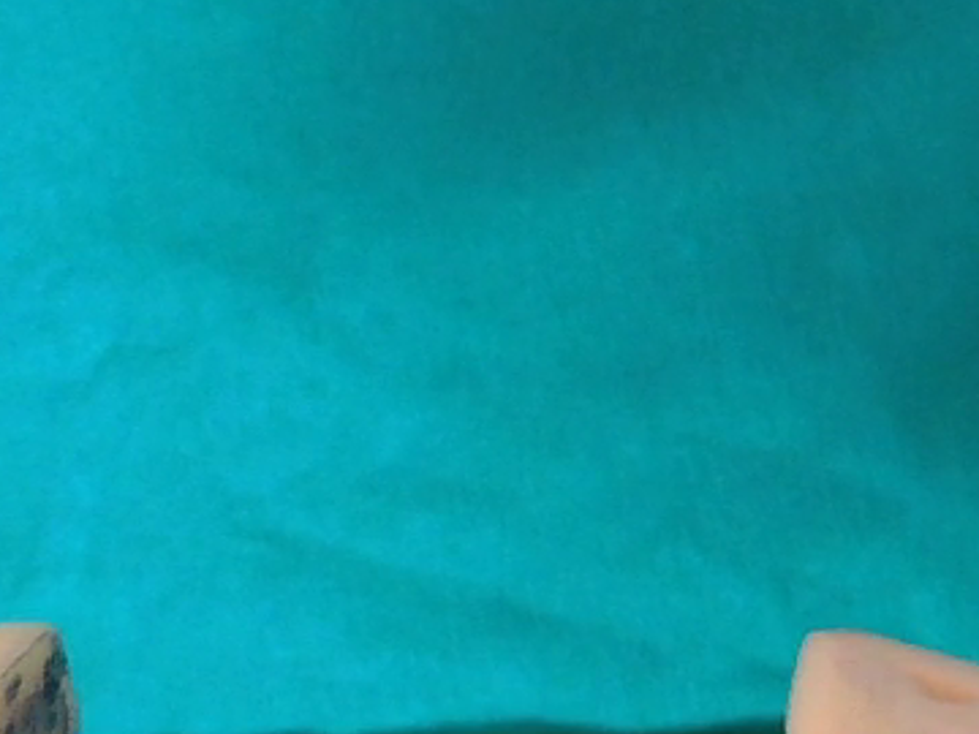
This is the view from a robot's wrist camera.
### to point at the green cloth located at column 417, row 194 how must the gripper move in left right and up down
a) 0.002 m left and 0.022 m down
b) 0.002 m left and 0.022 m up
b

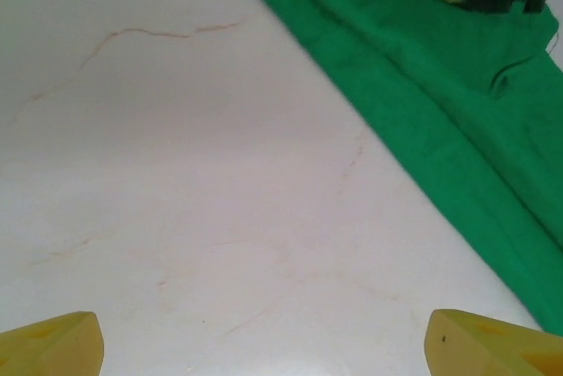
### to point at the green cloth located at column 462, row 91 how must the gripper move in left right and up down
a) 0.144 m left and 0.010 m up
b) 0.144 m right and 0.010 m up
b

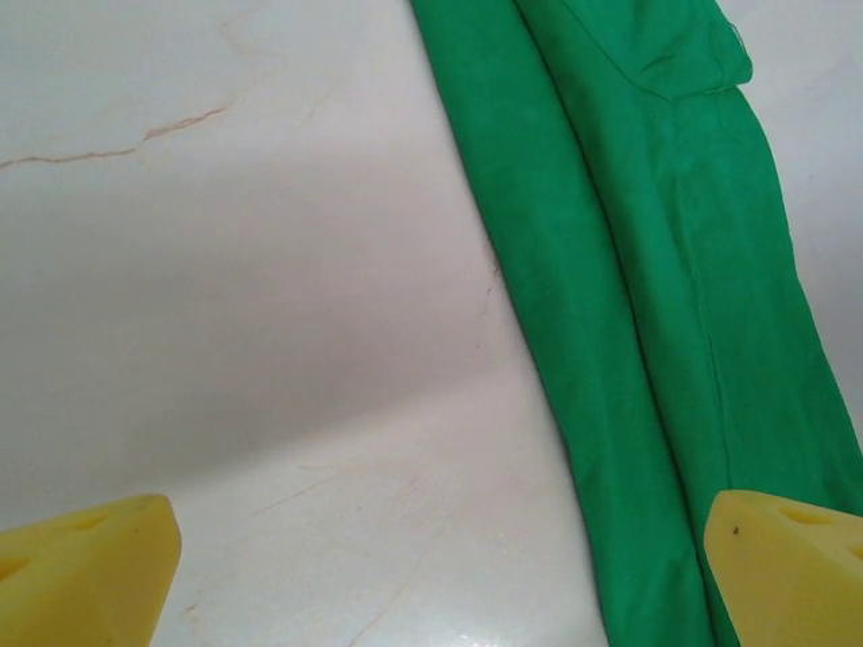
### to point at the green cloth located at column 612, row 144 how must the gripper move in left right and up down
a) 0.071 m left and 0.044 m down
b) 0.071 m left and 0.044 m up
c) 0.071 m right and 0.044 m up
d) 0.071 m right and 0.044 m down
c

